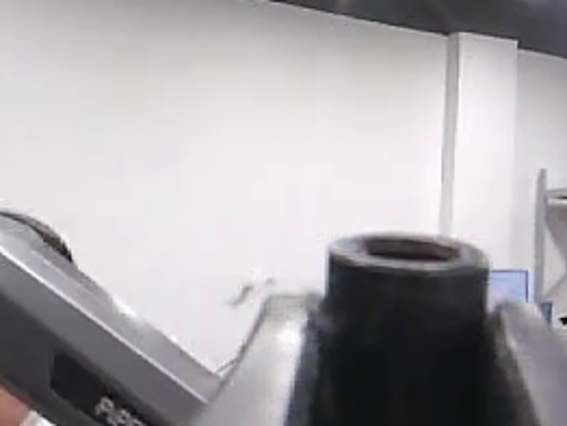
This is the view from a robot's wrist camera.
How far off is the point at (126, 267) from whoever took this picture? That's 3.89 metres.
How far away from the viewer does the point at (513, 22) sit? Around 4.88 metres.
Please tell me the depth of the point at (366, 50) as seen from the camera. It's roughly 4.51 metres from the lens.
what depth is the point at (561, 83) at Maybe 4.91 metres.
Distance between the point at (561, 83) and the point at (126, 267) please It's about 2.28 metres.
